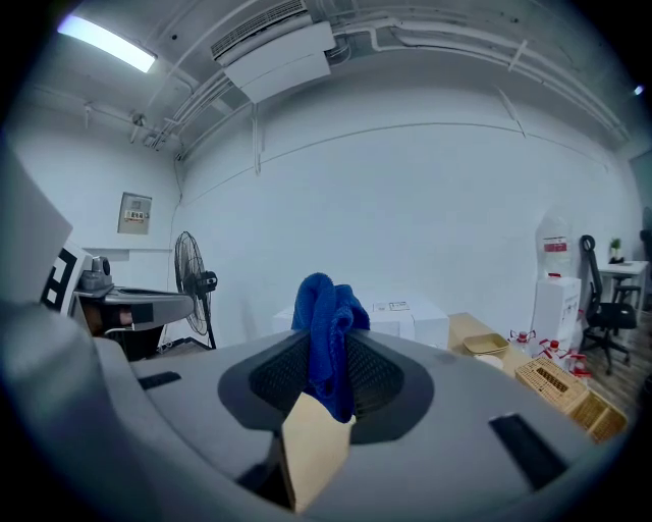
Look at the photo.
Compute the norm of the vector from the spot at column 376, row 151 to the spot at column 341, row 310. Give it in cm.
roughly 133.9cm
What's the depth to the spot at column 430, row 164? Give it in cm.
roughly 92.1cm
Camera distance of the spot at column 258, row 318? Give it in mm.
roughly 1376mm
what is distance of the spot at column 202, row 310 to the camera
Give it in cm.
roughly 104.3cm
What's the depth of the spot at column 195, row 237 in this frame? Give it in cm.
roughly 177.6cm
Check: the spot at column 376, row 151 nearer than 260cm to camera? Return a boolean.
true
